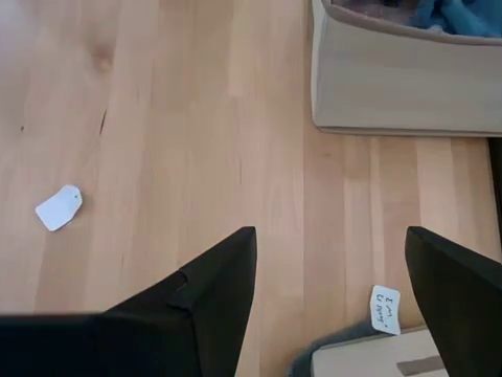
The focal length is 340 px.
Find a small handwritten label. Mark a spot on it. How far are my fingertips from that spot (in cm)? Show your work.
Where the fingertips would meet: pixel (332, 245), depth ≈ 10.9 cm
Small handwritten label: pixel (385, 308), depth ≈ 38.5 cm
Forward = object depth - fingertip depth = 38.5 - 10.9 = 27.6 cm
Right of the fingertips ≈ 8.7 cm
Down from the fingertips ≈ 11.9 cm
Total distance = sqrt(forward^2 + right^2 + down^2) = sqrt(27.6^2 + 8.7^2 + 11.9^2) = 31.3 cm
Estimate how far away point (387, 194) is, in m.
0.42
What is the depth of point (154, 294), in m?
0.06
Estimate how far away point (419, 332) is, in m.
0.36
